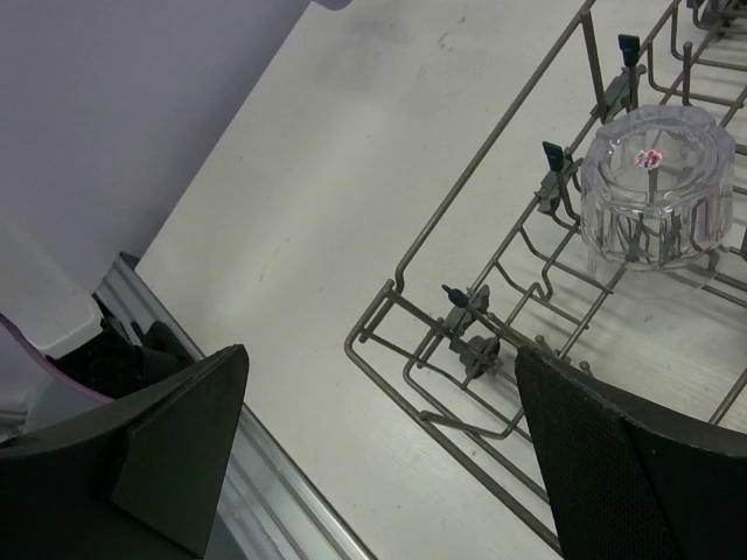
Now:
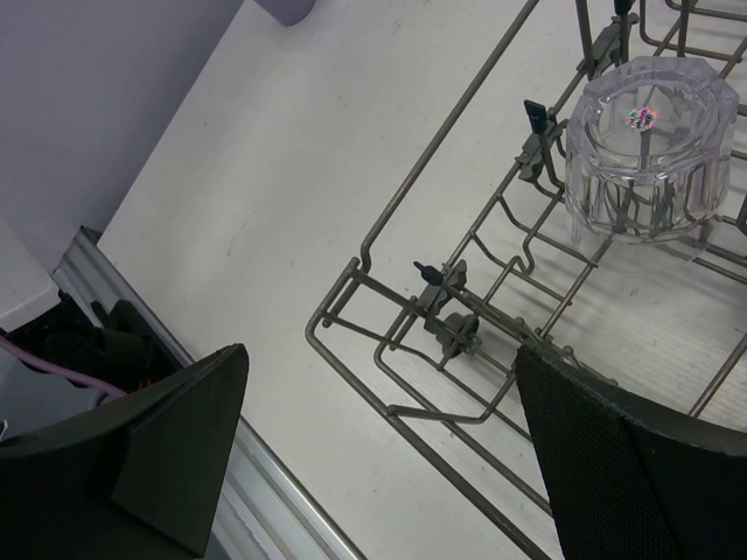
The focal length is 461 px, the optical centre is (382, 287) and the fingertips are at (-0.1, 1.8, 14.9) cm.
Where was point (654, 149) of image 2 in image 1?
[662, 186]
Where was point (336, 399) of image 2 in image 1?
[362, 419]
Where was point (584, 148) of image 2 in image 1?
[597, 185]
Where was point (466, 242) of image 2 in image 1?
[489, 268]
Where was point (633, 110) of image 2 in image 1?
[641, 151]
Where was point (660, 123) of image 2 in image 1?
[667, 162]
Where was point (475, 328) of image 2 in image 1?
[497, 350]
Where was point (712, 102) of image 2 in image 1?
[711, 145]
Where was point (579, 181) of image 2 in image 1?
[593, 214]
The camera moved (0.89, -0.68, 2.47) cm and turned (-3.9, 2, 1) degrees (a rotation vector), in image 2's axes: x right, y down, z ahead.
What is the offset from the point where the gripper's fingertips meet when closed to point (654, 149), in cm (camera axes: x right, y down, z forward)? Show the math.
In image 1: (662, 186)
Lens distortion: small, but the shift is too small to rely on once the turn is undone
Estimated depth: about 19.7 cm
Right of the camera: about 11.8 cm
Down from the camera: about -6.0 cm
Offset = (right, down, depth) - fingertips = (11.8, -6.0, 19.7) - (-0.1, 1.8, 14.9) = (11.9, -7.8, 4.8) cm
Between the fingers? no
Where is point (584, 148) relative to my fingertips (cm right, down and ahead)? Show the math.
In image 1: (597, 185)
Lens distortion: small
Corrected for the turn = (597, 185) rotated by (3.9, -2, -1) degrees = (579, 150)
Shift in x = 579 - 584 = -5 px, too small to triangulate
Estimated depth: about 21.3 cm
Right of the camera = (x - centre x) * depth / focal length = (584 - 382) * 21.3 / 461 = 9.3 cm
Down from the camera = (y - centre y) * depth / focal length = (148 - 287) * 21.3 / 461 = -6.4 cm
Offset = (right, down, depth) - fingertips = (9.3, -6.4, 21.3) - (-0.1, 1.8, 14.9) = (9.4, -8.2, 6.4) cm
Between the fingers? no
